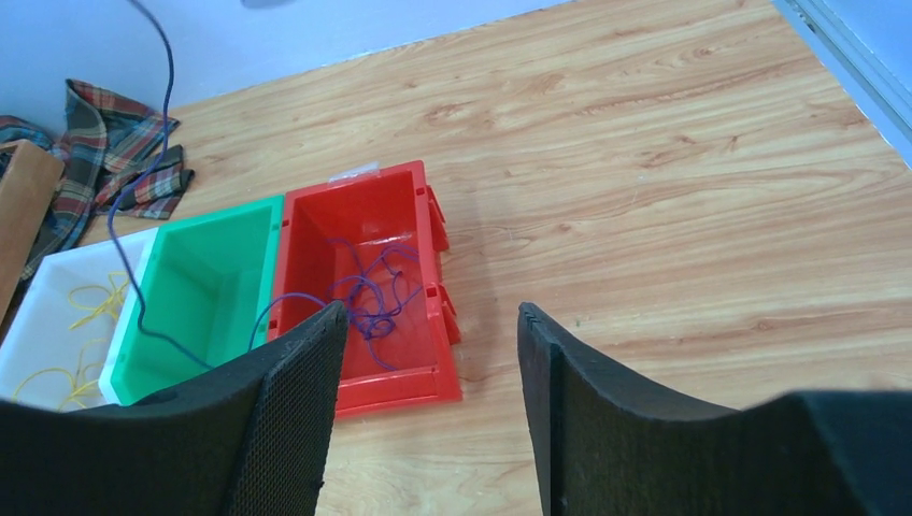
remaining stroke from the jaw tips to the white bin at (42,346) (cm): 11.0
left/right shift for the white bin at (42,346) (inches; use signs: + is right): -13.5
